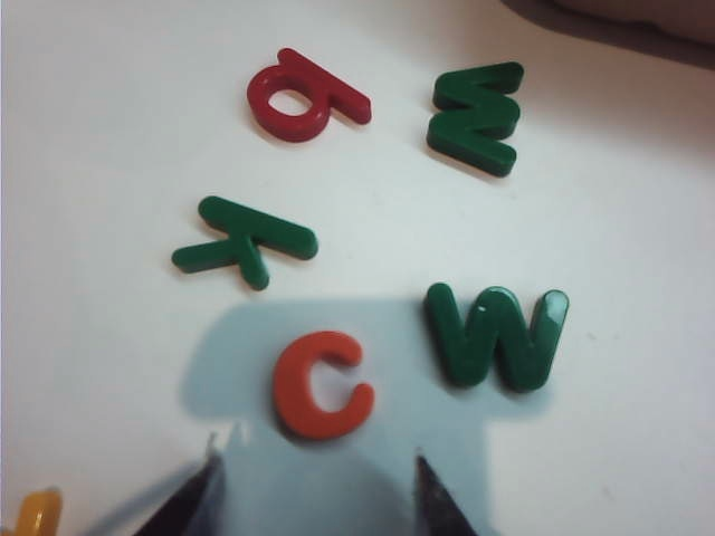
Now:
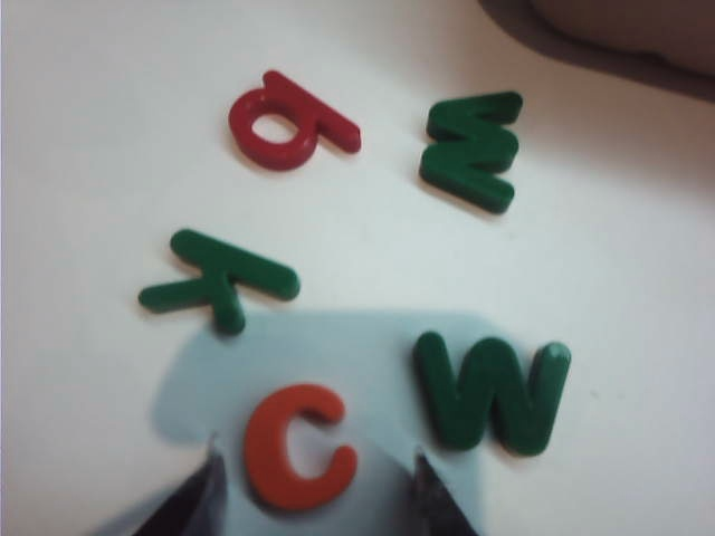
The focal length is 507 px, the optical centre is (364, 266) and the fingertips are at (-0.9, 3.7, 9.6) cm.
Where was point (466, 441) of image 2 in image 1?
[473, 378]
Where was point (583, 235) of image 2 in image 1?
[582, 193]
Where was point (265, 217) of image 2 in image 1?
[283, 184]
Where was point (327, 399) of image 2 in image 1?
[346, 343]
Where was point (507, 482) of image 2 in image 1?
[510, 415]
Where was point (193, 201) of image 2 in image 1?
[217, 171]
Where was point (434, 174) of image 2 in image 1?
[440, 141]
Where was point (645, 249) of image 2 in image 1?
[640, 205]
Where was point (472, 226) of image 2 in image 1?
[477, 188]
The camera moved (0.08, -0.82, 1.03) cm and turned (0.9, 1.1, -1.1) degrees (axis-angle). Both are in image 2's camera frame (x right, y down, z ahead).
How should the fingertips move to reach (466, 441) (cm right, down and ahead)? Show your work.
Same point in image 1: (473, 378)
Lens distortion: small
Without the rotation = (473, 378) rotated by (-0.9, -1.1, 1.1) degrees = (461, 388)
Shift in y = 388 - 441 = -53 px
Pixels from centre = 388 - 266 = 122 px
Depth = (focal length · move down - pixels from centre · move ahead) / shift = (507 · (-0.82) - 122 · 1.03) / (-53) = (-415.74 - 125.66) / (-53) = -541.4 / (-53) = 10.2 cm
Right of the camera = (x - centre x) · depth / focal length = (466 - 364) · 10.2 / 507 = 2.1 cm
Down from the camera = (y - centre y) · depth / focal length = (441 - 266) · 10.2 / 507 = 3.5 cm
From the fingertips = (right, down, depth) - fingertips = (2.1, 3.5, 10.2) - (-0.9, 3.7, 9.6) = (3.0, -0.2, 0.6) cm
Between the fingers? maybe
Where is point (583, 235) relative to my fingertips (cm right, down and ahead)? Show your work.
Same point in image 1: (582, 193)
Lens distortion: small
Without the rotation = (582, 193) rotated by (-0.9, -1.1, 1.1) degrees = (571, 206)
Shift in y = 206 - 235 = -29 px
Pixels from centre = 206 - 266 = -60 px
Depth = (focal length · move down - pixels from centre · move ahead) / shift = (507 · (-0.82) - (-60) · 1.03) / (-29) = (-415.74 - (-61.8)) / (-29) = -353.94 / (-29) = 12.2 cm
Right of the camera = (x - centre x) · depth / focal length = (583 - 364) · 12.2 / 507 = 5.3 cm
Down from the camera = (y - centre y) · depth / focal length = (235 - 266) · 12.2 / 507 = -0.7 cm
From the fingertips = (right, down, depth) - fingertips = (5.3, -0.7, 12.2) - (-0.9, 3.7, 9.6) = (6.2, -4.4, 2.6) cm
Between the fingers? no
